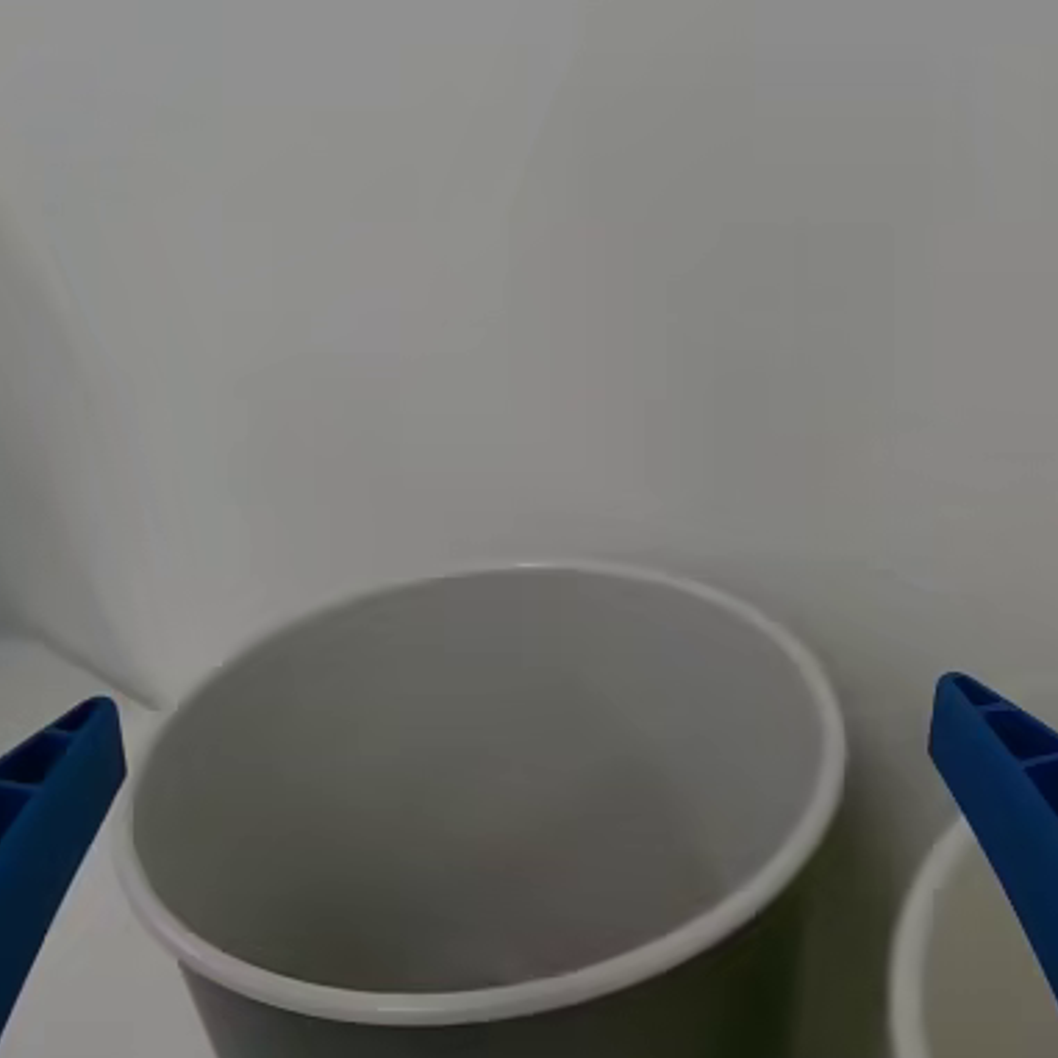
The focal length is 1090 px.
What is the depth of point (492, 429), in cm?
45.2
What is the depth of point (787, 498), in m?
0.367
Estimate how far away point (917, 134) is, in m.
0.312
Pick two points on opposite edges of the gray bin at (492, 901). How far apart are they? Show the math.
Physical size ≈ 15.6 cm
Edges: (151, 927), (801, 927)
Size in the image = 801 - 151 = 650 px
